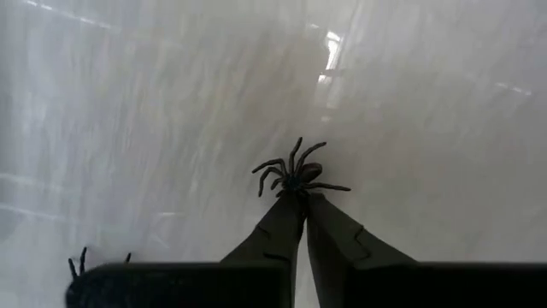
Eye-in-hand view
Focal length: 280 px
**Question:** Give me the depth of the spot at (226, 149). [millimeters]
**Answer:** 89 mm

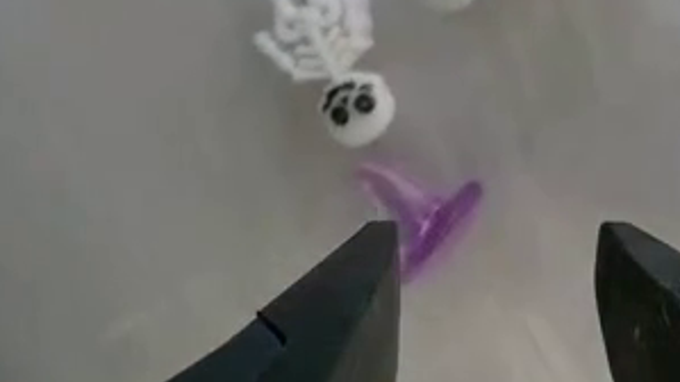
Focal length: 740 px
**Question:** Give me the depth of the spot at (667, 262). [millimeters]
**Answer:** 87 mm

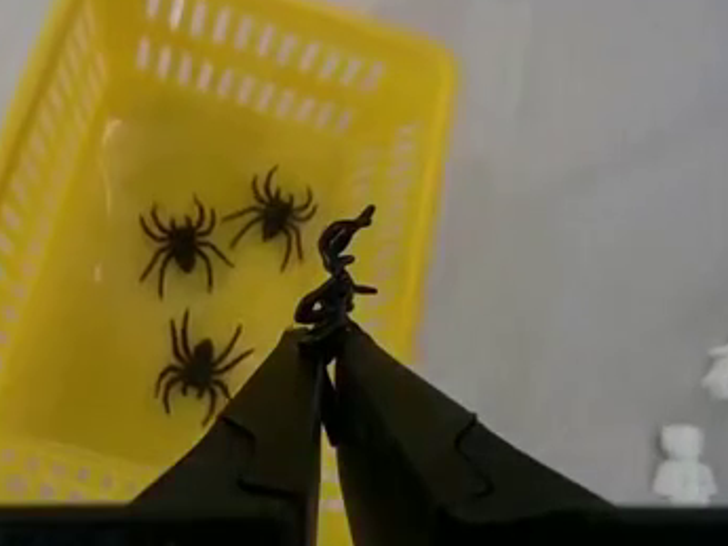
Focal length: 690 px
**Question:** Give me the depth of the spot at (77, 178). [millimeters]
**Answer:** 205 mm

